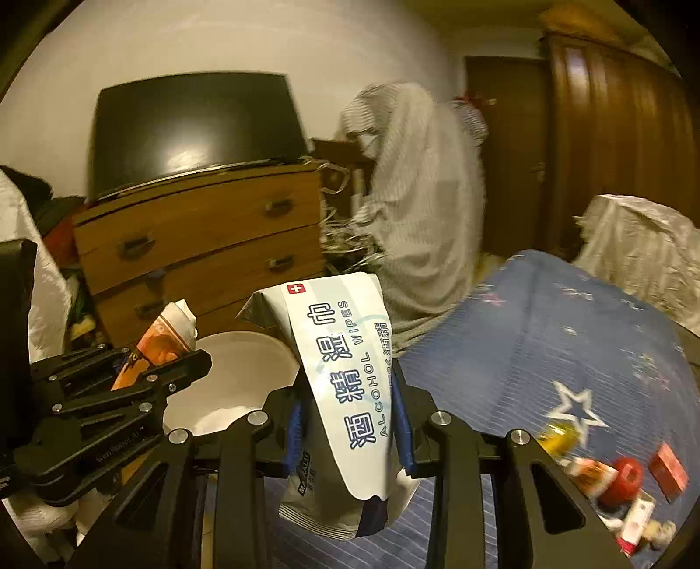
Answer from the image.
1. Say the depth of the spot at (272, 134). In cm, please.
85.4 centimeters.
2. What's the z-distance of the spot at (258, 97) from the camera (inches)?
30.7 inches.
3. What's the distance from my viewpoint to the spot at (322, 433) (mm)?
87 millimeters.
